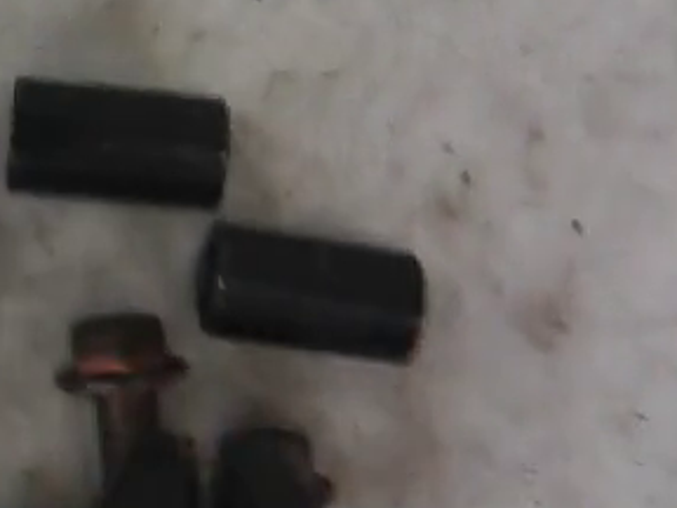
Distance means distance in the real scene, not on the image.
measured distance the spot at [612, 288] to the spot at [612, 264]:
4 mm
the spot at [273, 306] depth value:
179 mm
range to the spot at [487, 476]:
204 mm
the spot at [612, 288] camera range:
212 mm
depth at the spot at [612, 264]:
212 mm
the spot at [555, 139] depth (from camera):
210 mm
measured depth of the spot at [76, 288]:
185 mm
